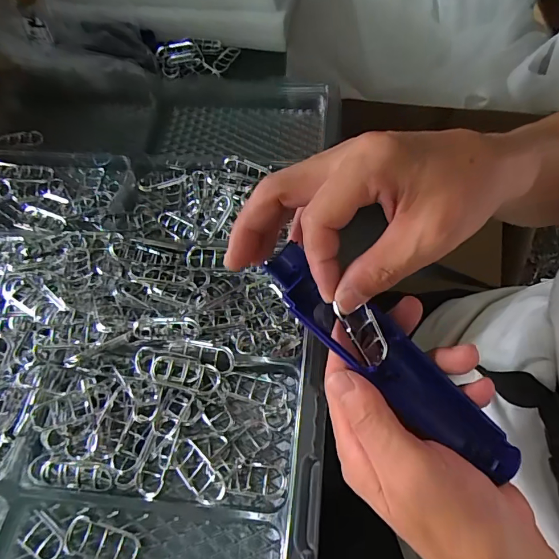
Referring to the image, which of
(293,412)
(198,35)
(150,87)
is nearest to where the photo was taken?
(293,412)

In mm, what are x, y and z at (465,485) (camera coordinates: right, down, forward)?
(87, 96, 196)

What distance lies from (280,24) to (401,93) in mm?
541

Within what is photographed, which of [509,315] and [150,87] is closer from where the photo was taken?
[509,315]

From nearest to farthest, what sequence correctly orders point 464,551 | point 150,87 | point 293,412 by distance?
point 464,551 → point 293,412 → point 150,87

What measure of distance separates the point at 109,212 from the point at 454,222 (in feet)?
1.156

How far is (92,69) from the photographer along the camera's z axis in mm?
505

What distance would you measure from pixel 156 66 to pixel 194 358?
0.398m

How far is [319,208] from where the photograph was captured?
0.703 feet

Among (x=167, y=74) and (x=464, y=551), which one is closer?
(x=464, y=551)

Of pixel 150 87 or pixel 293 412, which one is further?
pixel 150 87

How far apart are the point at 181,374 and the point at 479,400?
21.5cm

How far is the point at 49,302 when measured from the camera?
35.6 centimetres

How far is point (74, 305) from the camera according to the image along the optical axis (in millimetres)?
352

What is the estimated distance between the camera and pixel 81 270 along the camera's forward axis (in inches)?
14.69

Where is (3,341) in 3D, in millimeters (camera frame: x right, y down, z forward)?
(-225, 49, 360)

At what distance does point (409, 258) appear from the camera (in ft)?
0.687

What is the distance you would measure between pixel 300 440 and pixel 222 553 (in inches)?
3.56

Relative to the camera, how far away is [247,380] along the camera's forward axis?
35.0cm

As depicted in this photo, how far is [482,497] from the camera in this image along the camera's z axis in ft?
0.643

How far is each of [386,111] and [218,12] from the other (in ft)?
1.865

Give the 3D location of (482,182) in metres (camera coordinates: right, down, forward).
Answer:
(0.105, -0.050, 0.208)

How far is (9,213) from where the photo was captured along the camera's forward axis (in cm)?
45.5
